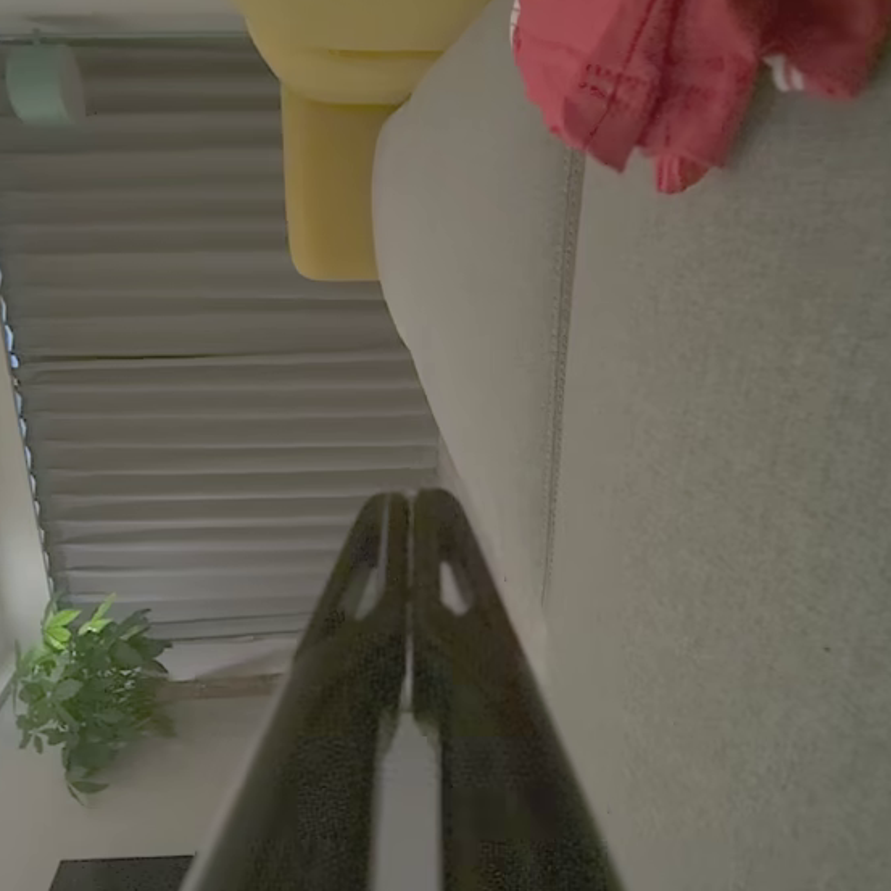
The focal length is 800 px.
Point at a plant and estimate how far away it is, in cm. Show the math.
Pixel: (89, 672)
Edge pixels: (21, 744), (150, 637)
Apparent span = √((150 - 21)² + (744 - 637)²) = 168 px
True span ≈ 69.8 cm
Depth = focal length · true span / apparent span = 800 · 69.8 / 168 = 332.4 cm
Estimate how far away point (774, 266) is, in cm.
19.8
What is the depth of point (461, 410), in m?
0.822
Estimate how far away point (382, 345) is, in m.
3.800
